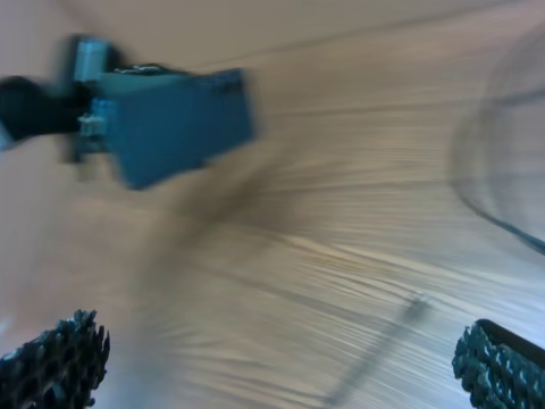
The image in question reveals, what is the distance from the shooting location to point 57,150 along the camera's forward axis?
96.2 centimetres

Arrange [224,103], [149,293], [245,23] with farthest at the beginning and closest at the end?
[245,23], [149,293], [224,103]

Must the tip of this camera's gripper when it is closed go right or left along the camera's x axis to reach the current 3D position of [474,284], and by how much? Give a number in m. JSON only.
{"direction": "right", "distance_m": 0.195}

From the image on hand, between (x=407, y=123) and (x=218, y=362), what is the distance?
0.40 meters

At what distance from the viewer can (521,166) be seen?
1.236 ft

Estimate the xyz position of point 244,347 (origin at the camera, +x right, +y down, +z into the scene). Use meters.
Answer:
(-0.034, 0.180, 0.467)

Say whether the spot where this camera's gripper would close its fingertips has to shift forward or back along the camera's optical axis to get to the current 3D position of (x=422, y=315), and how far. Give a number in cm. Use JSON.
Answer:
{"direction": "forward", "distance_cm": 27.2}

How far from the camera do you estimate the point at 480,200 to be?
38.5cm

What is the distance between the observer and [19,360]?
0.07 m

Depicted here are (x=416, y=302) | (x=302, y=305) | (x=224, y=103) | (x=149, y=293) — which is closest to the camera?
(x=224, y=103)

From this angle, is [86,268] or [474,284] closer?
[474,284]

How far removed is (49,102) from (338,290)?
36.7 cm

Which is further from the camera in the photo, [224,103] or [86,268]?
[86,268]

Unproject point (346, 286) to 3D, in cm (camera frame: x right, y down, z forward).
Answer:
(8.7, 9.6, 42.7)

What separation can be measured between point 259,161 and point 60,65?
305mm

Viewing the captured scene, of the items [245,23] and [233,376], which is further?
[245,23]

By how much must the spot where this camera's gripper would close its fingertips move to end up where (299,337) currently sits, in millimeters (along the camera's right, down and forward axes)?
(27, 122, 337)

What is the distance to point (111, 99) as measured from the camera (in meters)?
0.31

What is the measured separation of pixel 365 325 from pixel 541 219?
0.20m

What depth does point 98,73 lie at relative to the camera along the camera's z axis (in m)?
0.41

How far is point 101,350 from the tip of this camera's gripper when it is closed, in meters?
0.05

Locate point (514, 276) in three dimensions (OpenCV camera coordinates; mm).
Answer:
(230, 68, 335)

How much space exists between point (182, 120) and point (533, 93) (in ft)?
1.28

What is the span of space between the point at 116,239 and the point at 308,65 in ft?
1.64

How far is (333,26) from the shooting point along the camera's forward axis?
2.081 feet

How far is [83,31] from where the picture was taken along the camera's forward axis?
93.9 cm

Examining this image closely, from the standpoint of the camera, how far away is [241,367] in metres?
0.46
